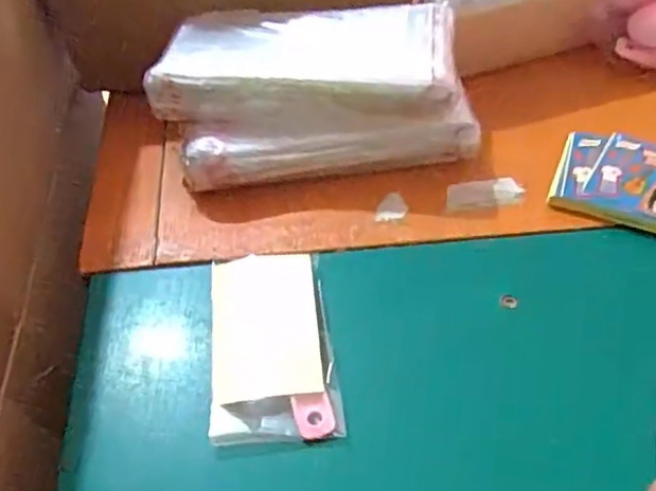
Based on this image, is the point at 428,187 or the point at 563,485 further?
the point at 428,187

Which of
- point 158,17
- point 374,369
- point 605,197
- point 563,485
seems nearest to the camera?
point 563,485

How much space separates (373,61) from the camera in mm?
412

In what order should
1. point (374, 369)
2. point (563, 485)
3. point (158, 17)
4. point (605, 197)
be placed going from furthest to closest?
point (158, 17)
point (605, 197)
point (374, 369)
point (563, 485)

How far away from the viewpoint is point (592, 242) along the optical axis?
41.1cm

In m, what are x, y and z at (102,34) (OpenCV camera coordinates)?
(-0.165, -0.153, 0.484)

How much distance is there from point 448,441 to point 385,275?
0.351 feet

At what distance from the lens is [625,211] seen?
1.373 ft

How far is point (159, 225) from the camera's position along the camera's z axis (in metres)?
0.435

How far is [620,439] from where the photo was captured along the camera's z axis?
0.335 metres

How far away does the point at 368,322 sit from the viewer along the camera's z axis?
15.06 inches

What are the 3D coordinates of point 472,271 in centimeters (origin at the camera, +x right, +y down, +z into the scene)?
(8.8, 1.7, 40.3)

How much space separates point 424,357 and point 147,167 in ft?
0.801

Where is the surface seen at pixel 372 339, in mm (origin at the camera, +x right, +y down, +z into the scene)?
(26, 55, 378)

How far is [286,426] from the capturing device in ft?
1.110

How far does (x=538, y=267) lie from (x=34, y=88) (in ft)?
1.182

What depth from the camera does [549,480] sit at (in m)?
0.332

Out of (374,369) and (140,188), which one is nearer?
(374,369)

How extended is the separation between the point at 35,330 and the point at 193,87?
18.7 centimetres

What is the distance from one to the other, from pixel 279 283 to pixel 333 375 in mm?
74

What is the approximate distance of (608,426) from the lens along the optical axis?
341 mm

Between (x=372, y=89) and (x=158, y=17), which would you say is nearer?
(x=372, y=89)

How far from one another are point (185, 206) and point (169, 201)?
0.045ft
